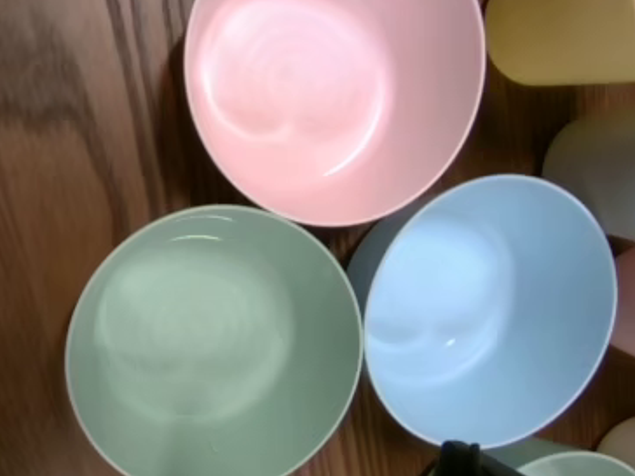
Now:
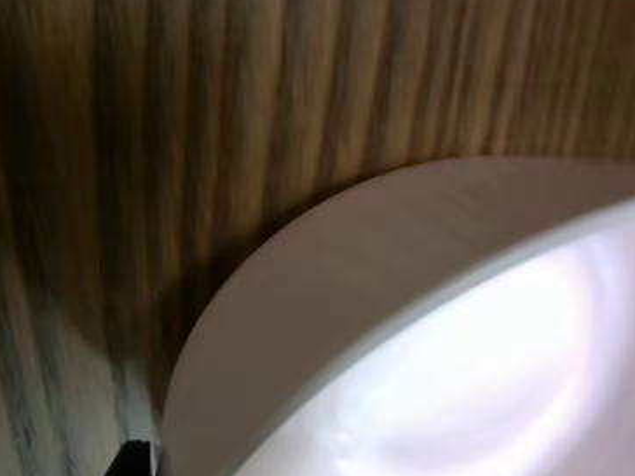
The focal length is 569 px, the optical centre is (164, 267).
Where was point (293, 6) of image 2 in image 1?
out of view
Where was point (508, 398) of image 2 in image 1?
[366, 106]
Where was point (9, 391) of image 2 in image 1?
[136, 111]
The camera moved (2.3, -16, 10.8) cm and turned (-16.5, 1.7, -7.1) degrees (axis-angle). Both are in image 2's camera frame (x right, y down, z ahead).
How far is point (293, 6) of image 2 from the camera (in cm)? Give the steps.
In image 1: out of view, so can't triangulate
Depth ≈ 8.4 cm
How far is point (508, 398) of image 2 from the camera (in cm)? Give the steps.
In image 1: (366, 106)
Lens distortion: small
Corrected for the turn = (366, 106) rotated by (16.5, -1.7, 7.1) degrees = (403, -59)
Parallax in y = -59 − 398 = -457 px
Pixels from centre = -59 − 267 = -326 px
Depth = (focal length × move down − pixels from centre × move ahead) ÷ parallax = (569 × (-16) − (-326) × 10.8) ÷ (-457) = (-9104 − (-3520.8)) ÷ (-457) = -5583.2 ÷ (-457) = 12.2 cm
